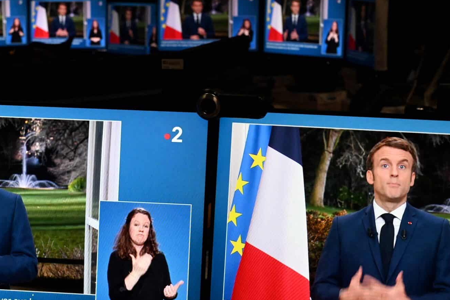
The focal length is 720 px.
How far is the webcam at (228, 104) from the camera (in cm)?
108.2
